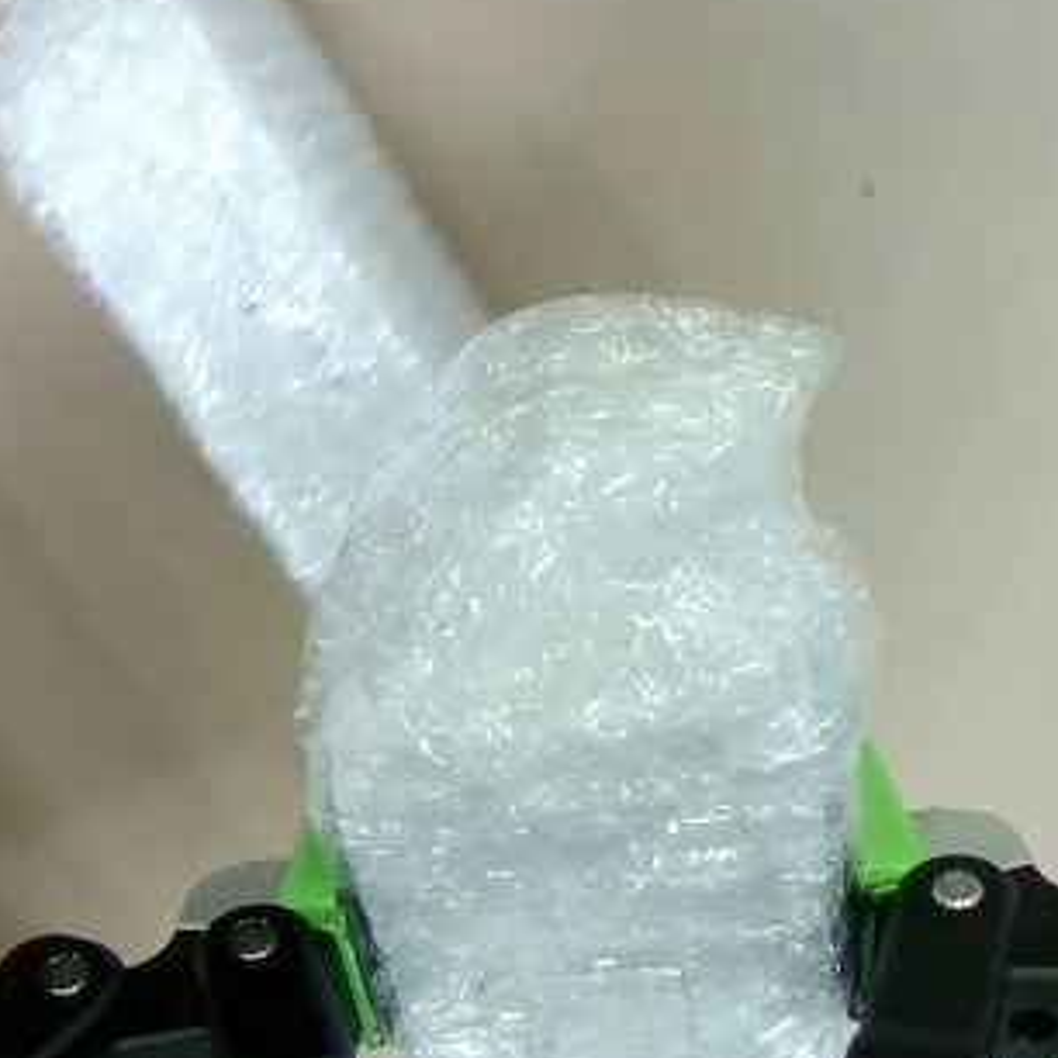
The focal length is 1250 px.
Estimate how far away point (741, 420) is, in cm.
12.4
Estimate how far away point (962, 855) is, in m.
0.11
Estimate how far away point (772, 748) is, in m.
0.11
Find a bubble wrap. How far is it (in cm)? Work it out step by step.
Position in the image: (592, 648)
Edges: (301, 722), (853, 756)
Size in the image = √((853 − 301)² + (756 − 722)²) = 553 px
Actual size ≈ 5.0 cm
Distance from the camera = focal length × actual size ÷ size in the image = 1250 × 5.0 ÷ 553 = 11.3 cm
